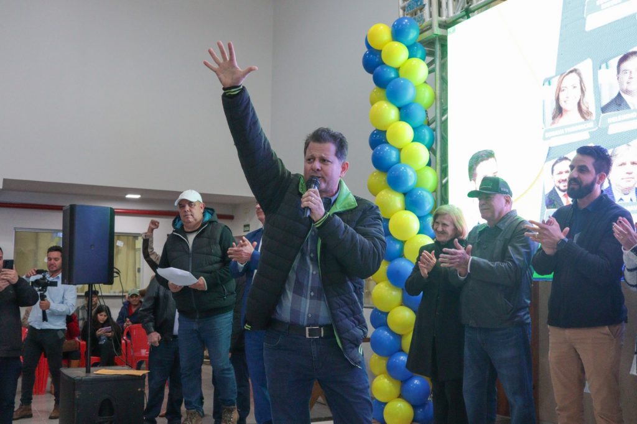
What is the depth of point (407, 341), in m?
4.508
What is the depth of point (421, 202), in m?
4.586
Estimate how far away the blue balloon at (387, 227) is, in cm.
471.5
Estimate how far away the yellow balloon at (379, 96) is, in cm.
495.3
